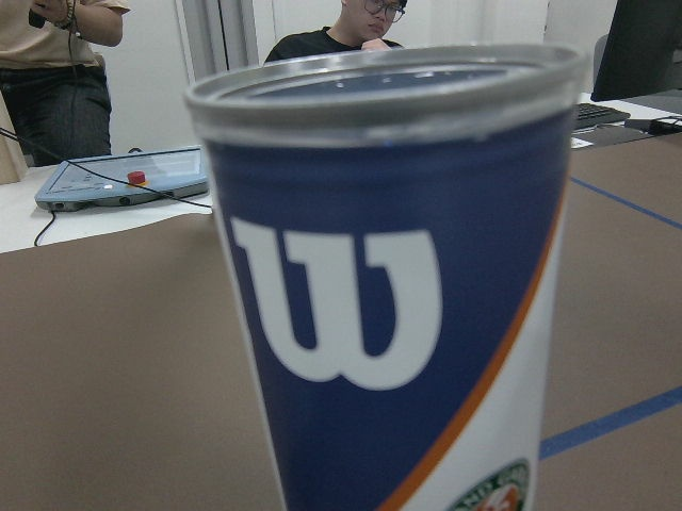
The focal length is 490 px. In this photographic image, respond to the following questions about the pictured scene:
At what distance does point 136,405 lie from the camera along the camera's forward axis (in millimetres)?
310

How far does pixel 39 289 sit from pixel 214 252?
154mm

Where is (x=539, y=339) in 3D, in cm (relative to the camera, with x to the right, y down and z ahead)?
(4.0, 1.7, 10.1)

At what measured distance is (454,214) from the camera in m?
0.083

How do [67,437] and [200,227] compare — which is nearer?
[67,437]

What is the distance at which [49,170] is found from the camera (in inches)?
41.61

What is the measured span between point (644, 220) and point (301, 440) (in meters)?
0.527

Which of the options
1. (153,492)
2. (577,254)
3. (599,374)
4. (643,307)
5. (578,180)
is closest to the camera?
(153,492)

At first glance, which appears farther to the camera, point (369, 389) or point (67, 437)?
point (67, 437)

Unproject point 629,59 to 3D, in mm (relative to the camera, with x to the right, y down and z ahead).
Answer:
(479, -331, 819)

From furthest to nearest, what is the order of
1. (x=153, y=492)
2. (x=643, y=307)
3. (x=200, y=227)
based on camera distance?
1. (x=200, y=227)
2. (x=643, y=307)
3. (x=153, y=492)

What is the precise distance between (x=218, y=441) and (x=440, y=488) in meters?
0.216

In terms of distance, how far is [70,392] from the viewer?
322 mm

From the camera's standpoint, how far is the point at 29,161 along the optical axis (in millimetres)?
1127

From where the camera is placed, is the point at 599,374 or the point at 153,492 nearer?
the point at 153,492

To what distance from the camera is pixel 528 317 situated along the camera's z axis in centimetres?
9.7

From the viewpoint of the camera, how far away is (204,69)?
46.4 cm

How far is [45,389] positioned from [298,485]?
291 mm

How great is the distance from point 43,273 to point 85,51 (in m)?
1.130

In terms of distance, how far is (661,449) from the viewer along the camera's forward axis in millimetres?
266

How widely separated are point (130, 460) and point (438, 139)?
0.270 metres

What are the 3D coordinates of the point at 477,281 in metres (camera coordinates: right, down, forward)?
(0.024, 0.004, 0.088)

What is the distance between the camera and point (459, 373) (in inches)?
3.60
